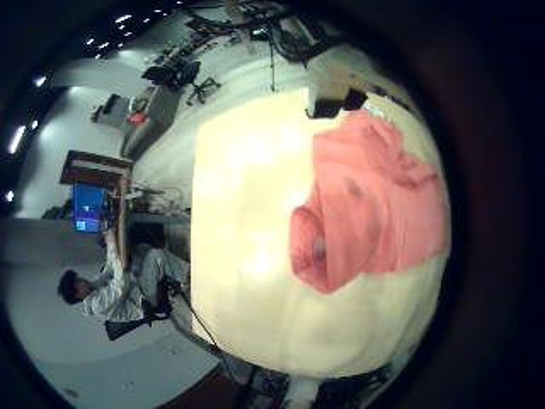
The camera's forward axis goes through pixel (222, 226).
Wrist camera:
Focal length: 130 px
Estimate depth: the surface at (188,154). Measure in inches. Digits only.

65.9

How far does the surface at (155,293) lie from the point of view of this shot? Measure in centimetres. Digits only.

91.3

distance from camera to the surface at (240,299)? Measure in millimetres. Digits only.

283

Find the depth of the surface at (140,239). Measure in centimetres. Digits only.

161.7

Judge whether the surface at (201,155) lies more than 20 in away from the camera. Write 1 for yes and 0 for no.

0

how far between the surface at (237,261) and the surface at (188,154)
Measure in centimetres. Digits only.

187.0

